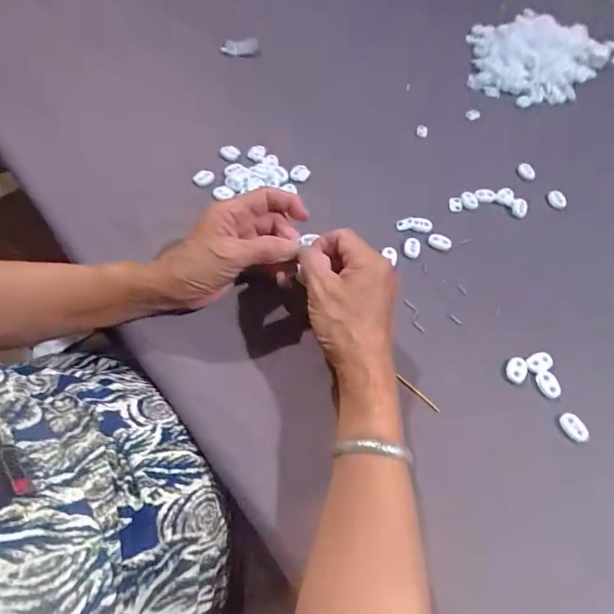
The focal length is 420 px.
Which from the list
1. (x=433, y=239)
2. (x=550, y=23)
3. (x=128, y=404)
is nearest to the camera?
(x=128, y=404)

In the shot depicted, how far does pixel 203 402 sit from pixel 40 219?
1.854ft

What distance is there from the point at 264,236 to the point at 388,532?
0.23 metres

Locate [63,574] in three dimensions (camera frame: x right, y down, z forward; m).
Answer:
(-0.117, 0.128, 0.199)

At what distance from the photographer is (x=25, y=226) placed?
71.0 centimetres

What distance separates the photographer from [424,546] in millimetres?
252

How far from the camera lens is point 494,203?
458 millimetres

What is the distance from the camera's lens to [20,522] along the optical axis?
0.20 metres

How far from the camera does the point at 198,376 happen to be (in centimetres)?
34.4

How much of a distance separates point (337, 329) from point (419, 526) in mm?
132

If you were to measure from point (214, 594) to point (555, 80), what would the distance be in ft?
2.38

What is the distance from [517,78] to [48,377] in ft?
2.19

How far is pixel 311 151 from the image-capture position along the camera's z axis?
52.6 cm

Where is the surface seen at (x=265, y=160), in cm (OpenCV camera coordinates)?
(-4.6, -16.5, 46.8)

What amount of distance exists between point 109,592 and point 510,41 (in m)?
0.80

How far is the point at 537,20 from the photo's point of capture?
2.020 feet

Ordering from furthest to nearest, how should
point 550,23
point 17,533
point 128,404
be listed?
point 550,23 → point 128,404 → point 17,533

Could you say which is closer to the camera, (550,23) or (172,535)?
(172,535)

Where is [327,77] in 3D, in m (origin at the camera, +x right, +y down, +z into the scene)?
(0.015, -0.168, 0.304)

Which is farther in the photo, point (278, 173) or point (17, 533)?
point (278, 173)

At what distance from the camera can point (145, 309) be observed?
0.35m

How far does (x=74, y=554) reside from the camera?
211mm

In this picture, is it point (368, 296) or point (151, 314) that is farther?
point (151, 314)
